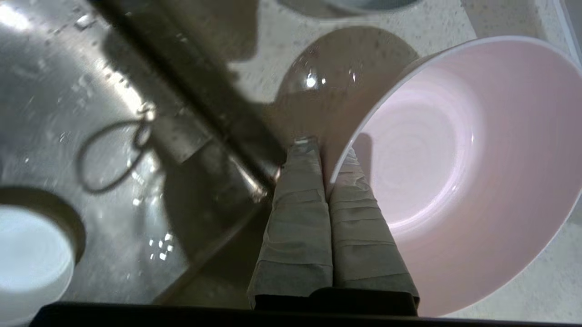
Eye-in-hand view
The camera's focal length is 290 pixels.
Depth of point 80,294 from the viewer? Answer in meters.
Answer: Around 0.34 m.
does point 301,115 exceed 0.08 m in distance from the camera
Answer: Yes.
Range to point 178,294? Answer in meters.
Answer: Around 0.36 m.
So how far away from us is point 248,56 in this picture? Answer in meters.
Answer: Around 0.18 m.
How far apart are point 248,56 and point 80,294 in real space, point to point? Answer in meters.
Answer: Around 0.35 m.
